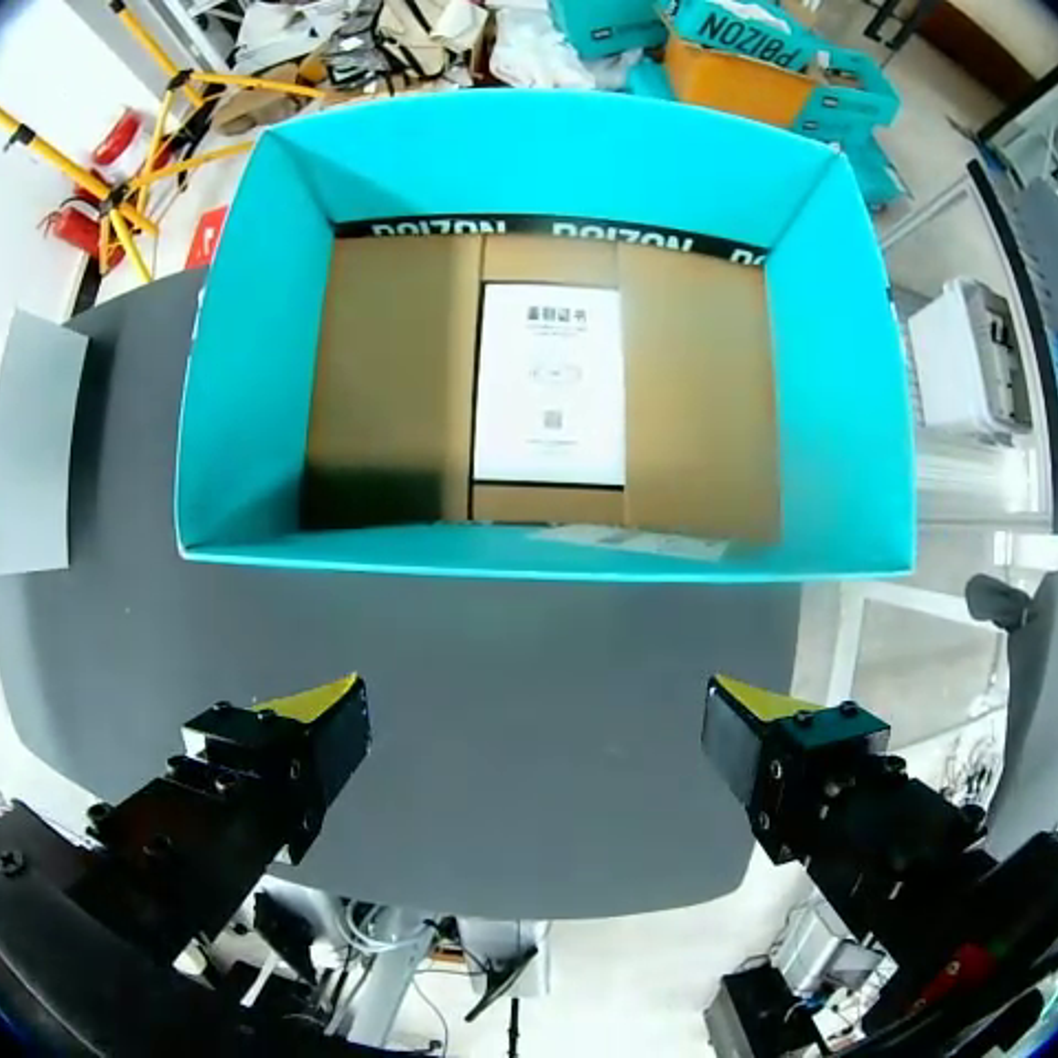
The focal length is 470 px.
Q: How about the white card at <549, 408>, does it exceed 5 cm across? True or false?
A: true
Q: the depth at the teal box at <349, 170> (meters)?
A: 0.250
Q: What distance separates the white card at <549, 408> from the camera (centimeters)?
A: 34.6
